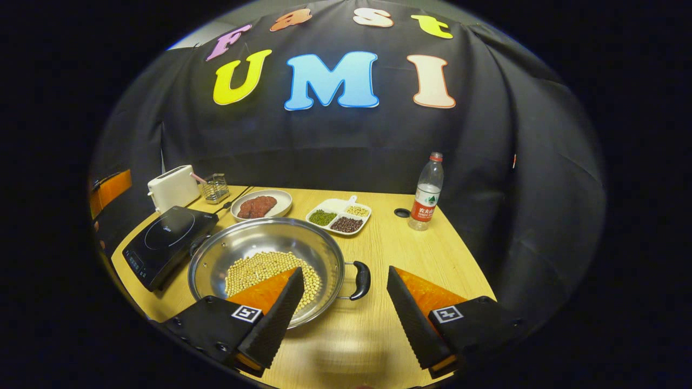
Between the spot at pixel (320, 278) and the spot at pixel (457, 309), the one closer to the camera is the spot at pixel (457, 309).
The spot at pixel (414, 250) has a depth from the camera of 368 mm.
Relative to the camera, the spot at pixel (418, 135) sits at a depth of 569 mm.
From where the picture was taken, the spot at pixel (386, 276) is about 302 mm away.
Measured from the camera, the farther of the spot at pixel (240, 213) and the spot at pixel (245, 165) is the spot at pixel (245, 165).
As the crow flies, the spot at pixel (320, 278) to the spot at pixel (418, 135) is 605 mm.
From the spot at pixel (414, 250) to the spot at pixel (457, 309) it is 330 mm.
